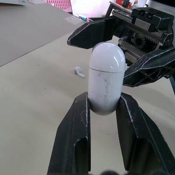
Query: Find the real distance, not the image one, between point (80, 122) and the case at pixel (106, 78). Report lengths in cm.
Result: around 2.8 centimetres
Query: which of point (9, 63) and the case at pixel (106, 78) does the camera see from farther away
Result: point (9, 63)
Query: Depth reading at point (174, 59)? Report lengths in cm.
Result: around 12.5 centimetres
Query: Say whether point (38, 47) sits closer to the lens than point (69, 119) does. True or false?
Result: false
Query: How far does the camera sit from point (80, 122)? Report lengths in cm.
Result: around 6.7 centimetres
Query: Report the depth value at point (140, 62). Report lengths in cm.
Result: around 10.9 centimetres
Query: Depth estimate for point (116, 79), please. Report lengths in cm.
Result: around 8.1 centimetres
